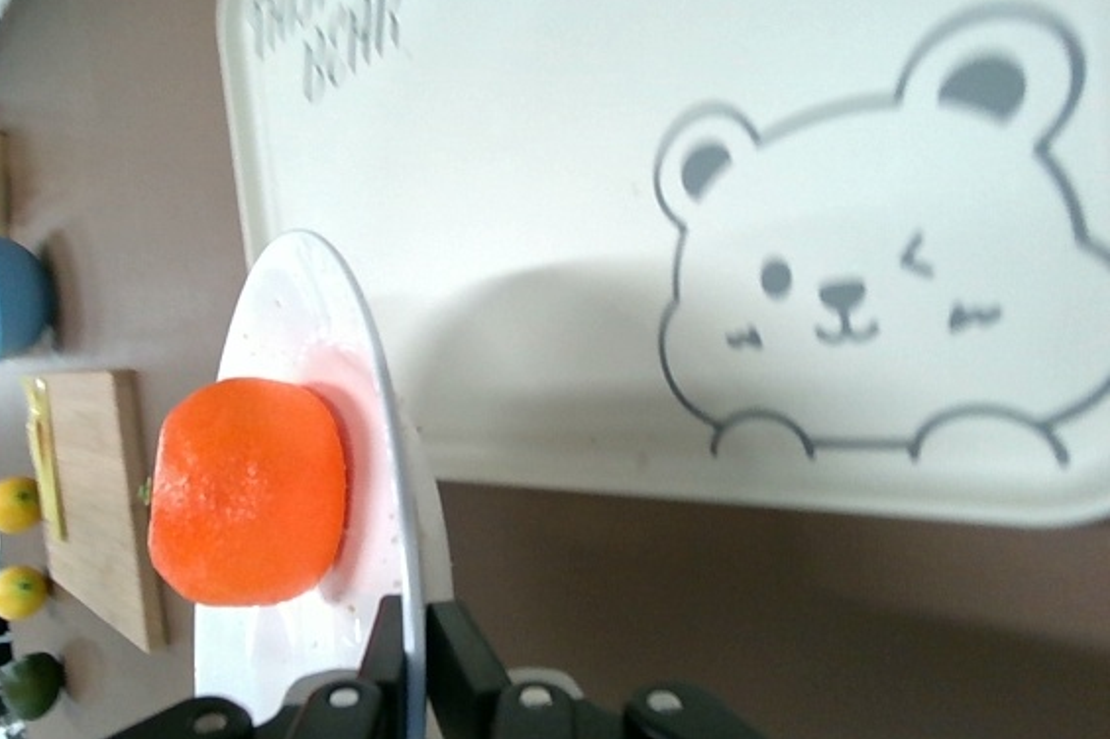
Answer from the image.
How wide is the orange at column 248, row 500, so I know how far to open the claw?
1: 19.9 cm 2: 5.5 cm 3: 13.0 cm 4: 8.5 cm
2
How far apart, point to point, are the orange at column 248, row 500 and the white plate at column 299, row 329?
1: 1.2 cm 2: 3.3 cm 3: 2.0 cm 4: 5.6 cm
4
From where this photo was taken, how far away is the white plate at column 299, row 329?
1: 38.5 cm 2: 23.9 cm
2
distance camera the tray at column 710, row 195
1: 30.9 cm 2: 21.9 cm
2
